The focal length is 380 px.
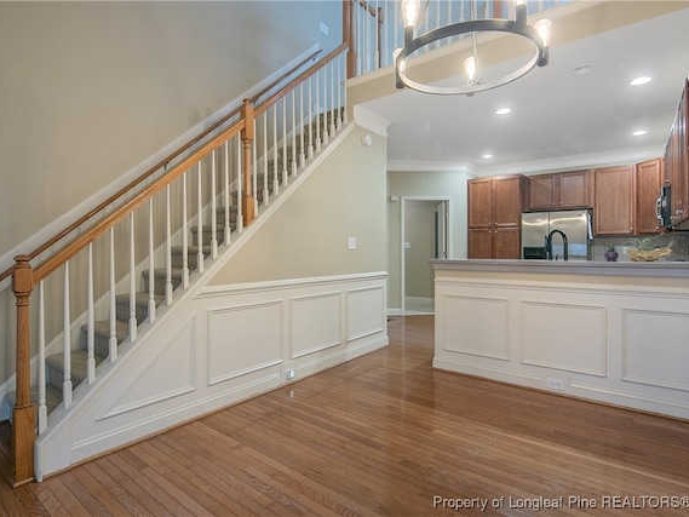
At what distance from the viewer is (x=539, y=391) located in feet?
10.2

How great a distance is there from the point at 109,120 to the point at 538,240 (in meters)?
5.82

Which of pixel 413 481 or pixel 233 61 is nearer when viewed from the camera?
pixel 413 481

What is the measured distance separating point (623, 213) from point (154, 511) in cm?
643

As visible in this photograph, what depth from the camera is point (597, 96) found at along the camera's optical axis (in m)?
3.66

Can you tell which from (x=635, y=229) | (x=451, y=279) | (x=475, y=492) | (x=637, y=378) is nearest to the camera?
(x=475, y=492)

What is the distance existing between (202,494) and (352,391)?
1509 mm

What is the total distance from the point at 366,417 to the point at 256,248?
1.52 metres

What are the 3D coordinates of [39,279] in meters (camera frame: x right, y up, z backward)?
(-1.58, -0.11, -1.97)

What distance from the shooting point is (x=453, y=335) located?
361 centimetres

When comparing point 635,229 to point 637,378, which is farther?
point 635,229

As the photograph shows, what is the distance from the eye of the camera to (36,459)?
1950 mm

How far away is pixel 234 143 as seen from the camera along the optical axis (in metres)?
3.92

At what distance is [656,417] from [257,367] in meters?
2.91

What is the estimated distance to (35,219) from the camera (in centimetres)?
279

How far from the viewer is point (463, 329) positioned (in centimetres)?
355

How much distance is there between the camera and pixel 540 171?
6399 millimetres

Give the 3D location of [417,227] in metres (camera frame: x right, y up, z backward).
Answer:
(1.38, 0.60, -7.28)

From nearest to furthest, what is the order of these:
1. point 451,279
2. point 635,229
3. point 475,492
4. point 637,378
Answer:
point 475,492, point 637,378, point 451,279, point 635,229

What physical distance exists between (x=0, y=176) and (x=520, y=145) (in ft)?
18.8

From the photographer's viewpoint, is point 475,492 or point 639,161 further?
point 639,161

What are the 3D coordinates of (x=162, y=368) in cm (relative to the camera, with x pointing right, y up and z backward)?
(-118, -72, -248)

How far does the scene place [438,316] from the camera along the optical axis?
146 inches
